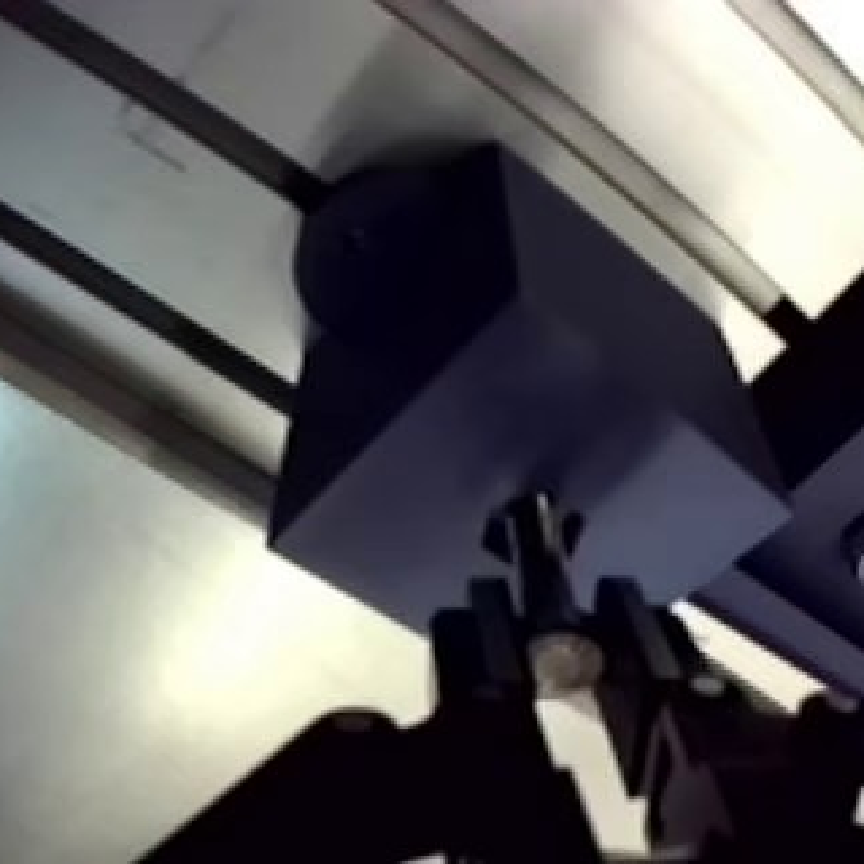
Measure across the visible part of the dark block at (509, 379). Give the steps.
Actual size ≈ 9.8 cm
Endpoints: (294, 403), (729, 356)
Apparent size = √((729 − 294)² + (403 − 356)²) = 438 px
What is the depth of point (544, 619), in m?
0.167
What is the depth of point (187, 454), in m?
0.270
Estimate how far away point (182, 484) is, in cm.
26.9
